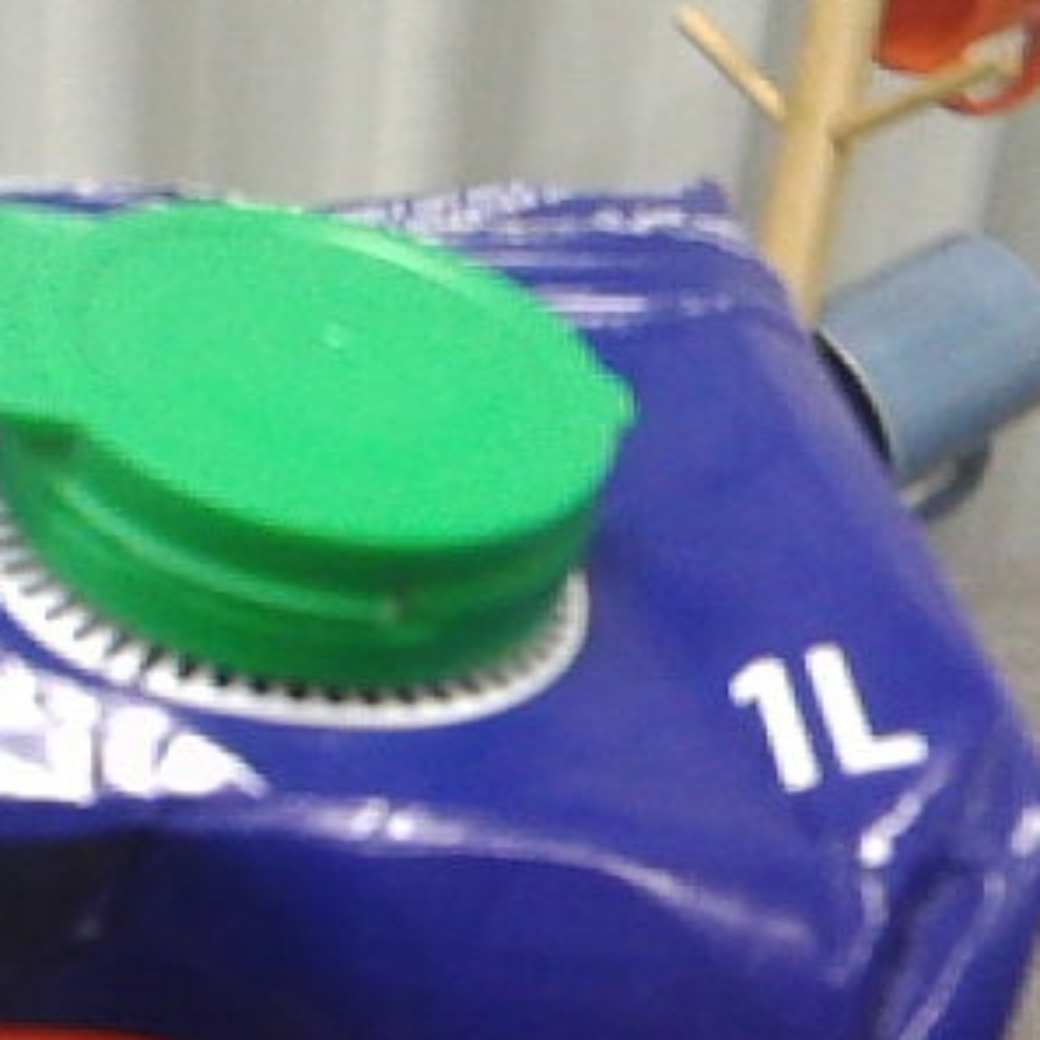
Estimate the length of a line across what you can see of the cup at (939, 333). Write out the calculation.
True size ≈ 6.4 cm
Endpoints: (898, 261), (996, 431)
Size in pixels = √((996 − 898)² + (431 − 261)²) = 196 px
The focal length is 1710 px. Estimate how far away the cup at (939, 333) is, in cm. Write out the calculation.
Depth = focal length × true size / size in pixels = 1710 × 6.4 / 196 = 55.8 cm
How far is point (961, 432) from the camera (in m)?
0.56
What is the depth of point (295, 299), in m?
0.07
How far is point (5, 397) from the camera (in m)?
0.07
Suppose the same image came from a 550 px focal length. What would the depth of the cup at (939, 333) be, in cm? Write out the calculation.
Depth = focal length × true size / size in pixels = 550 × 6.4 / 196 = 18.0 cm
